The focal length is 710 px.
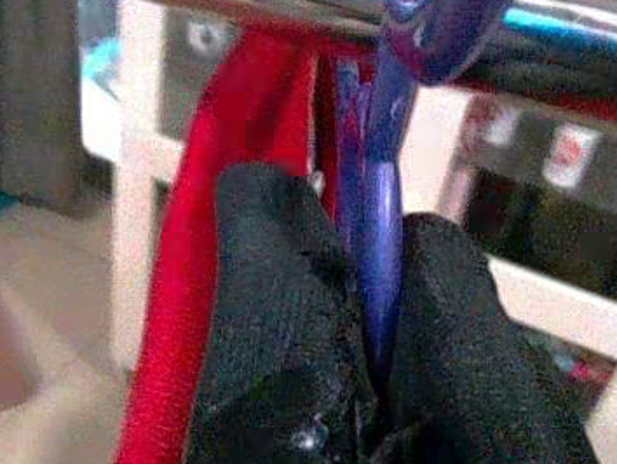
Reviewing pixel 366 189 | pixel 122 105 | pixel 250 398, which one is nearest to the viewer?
pixel 250 398

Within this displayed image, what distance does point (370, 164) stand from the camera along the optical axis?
85mm

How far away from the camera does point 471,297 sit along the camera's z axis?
0.246 ft

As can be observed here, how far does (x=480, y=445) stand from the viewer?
61 mm

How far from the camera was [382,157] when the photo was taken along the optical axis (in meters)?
0.086

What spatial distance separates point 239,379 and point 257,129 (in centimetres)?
7.4

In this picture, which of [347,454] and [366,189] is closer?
[347,454]

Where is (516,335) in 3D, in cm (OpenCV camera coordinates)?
(2.1, 1.0, 7.2)

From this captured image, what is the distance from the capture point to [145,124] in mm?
822

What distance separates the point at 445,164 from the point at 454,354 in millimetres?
656

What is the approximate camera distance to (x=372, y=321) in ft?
0.243

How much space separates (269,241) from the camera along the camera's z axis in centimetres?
7.6

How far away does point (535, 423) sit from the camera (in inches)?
2.44

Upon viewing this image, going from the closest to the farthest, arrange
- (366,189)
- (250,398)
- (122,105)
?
(250,398) < (366,189) < (122,105)

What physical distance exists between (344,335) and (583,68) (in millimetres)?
46

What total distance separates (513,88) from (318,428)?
49 mm

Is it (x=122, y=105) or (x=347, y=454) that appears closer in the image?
(x=347, y=454)

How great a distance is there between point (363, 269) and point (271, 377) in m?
0.020

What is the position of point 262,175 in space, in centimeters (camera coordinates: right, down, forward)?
(-0.6, -0.7, 9.1)

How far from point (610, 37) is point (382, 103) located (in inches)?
1.16

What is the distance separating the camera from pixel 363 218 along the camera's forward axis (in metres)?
0.081

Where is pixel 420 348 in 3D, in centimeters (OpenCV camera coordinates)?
(1.1, 1.1, 6.9)

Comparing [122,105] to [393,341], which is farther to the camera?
[122,105]
